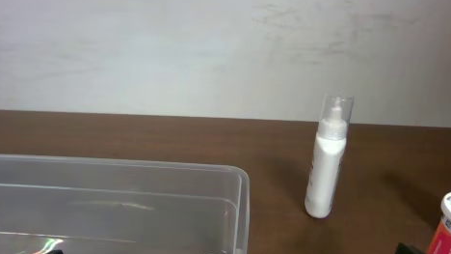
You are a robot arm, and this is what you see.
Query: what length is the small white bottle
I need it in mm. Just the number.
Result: 137
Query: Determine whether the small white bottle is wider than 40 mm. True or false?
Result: false
